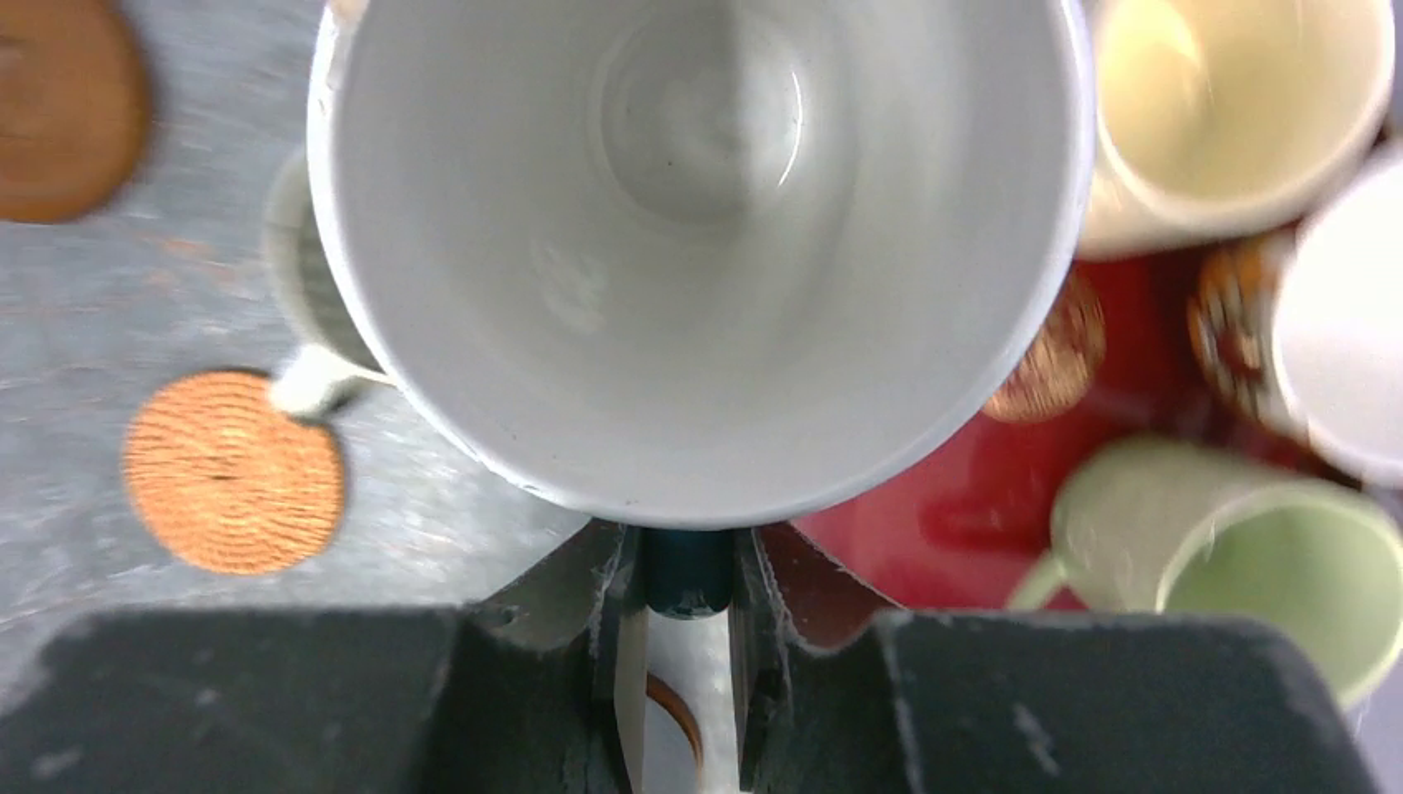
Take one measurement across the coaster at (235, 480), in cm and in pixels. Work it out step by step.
Physical size ≈ 10.2 cm
Opposite edges: (148, 404), (318, 551)
Apparent size = √((318 - 148)² + (551 - 404)²) = 225 px
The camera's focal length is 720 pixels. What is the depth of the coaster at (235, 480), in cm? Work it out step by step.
Depth = focal length · physical size / apparent size = 720 · 10.2 / 225 = 32.6 cm
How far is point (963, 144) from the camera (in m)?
0.09
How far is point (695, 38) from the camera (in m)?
0.14
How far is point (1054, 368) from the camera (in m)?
0.32
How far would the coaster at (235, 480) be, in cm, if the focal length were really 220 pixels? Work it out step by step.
Depth = focal length · physical size / apparent size = 220 · 10.2 / 225 = 10.0 cm
